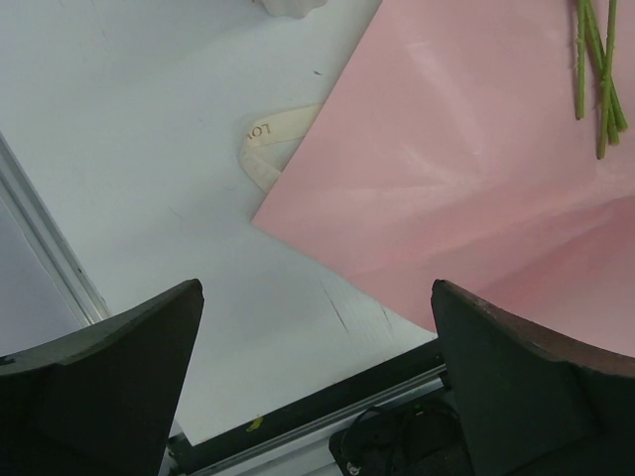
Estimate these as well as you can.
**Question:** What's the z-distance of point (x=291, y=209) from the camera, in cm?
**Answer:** about 36.1 cm

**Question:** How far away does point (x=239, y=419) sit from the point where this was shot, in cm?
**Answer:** about 40.5 cm

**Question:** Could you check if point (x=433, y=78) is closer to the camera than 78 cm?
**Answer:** yes

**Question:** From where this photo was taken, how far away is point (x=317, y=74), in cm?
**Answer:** about 34.0 cm

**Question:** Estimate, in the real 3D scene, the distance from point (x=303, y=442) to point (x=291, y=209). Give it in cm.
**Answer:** about 24.4 cm

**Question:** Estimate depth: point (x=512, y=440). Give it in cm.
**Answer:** about 8.7 cm

